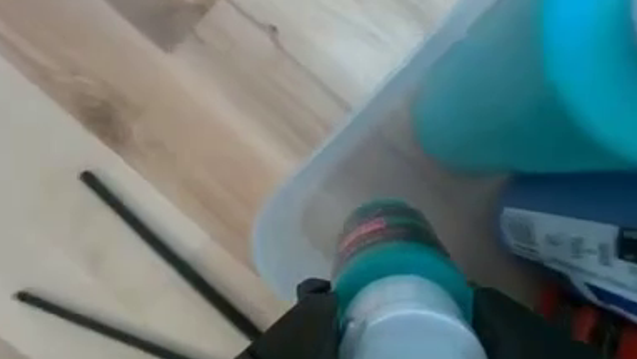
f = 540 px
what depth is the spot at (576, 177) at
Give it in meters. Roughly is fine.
The depth is 0.15 meters.
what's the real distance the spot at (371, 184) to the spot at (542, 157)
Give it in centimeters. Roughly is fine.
Around 11 centimeters, point to point.
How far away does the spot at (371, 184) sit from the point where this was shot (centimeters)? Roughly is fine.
Close to 22 centimeters.
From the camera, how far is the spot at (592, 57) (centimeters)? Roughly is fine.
I'd estimate 8 centimeters.
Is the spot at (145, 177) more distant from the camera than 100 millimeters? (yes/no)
Yes.
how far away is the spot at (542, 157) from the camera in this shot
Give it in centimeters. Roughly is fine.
About 12 centimeters from the camera.
